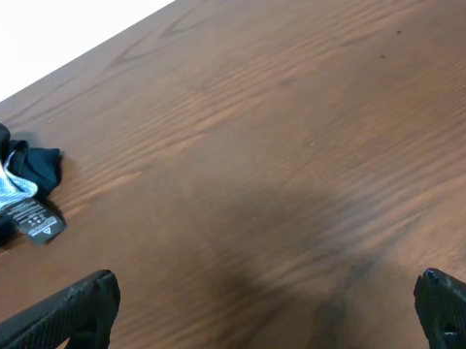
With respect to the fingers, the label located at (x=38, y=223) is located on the left.
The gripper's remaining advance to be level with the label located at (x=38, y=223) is 166 millimeters.
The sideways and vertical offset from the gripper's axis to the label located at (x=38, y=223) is 211 millimeters to the left and 94 millimeters down.
